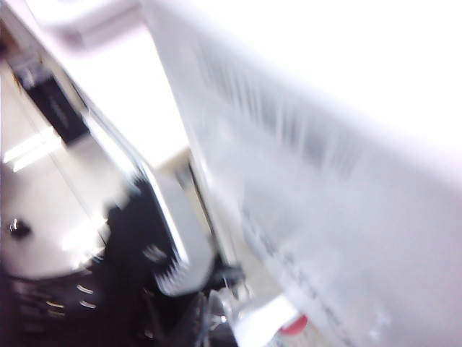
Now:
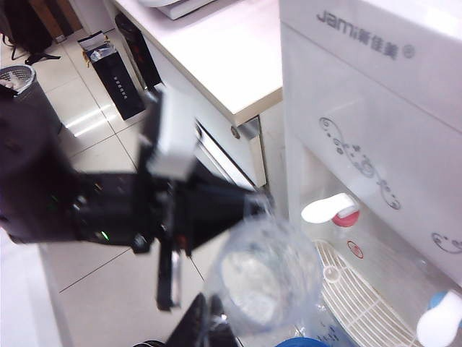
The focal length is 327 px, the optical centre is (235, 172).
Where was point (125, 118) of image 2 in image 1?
[67, 147]
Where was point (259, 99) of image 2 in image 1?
[185, 144]
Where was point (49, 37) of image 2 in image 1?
out of view
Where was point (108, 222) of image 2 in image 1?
moved
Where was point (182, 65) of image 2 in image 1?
[94, 103]
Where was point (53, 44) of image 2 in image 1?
out of view
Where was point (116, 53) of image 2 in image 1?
[51, 78]
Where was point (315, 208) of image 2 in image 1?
[246, 325]
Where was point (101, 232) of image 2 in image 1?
moved
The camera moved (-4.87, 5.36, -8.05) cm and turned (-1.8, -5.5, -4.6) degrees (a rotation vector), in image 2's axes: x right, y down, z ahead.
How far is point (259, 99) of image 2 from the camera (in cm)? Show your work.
Same point in image 1: (185, 144)
Lens distortion: small
With the camera's turn undone = (185, 144) rotated by (1.8, 5.5, 4.6) degrees = (219, 131)
Shift in x = 219 − 259 = -40 px
Pixels from centre = 219 − 235 = -16 px
Depth = (focal length × move right − pixels from centre × move ahead) / shift = (327 × (-4.87) − (-16) × (-8.05)) / (-40) = (-1592.49 − 128.8) / (-40) = -1721.29 / (-40) = 43.0 cm
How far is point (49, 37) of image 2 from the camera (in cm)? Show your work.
Same point in image 1: out of view, so can't triangulate
Depth ≈ 225.0 cm
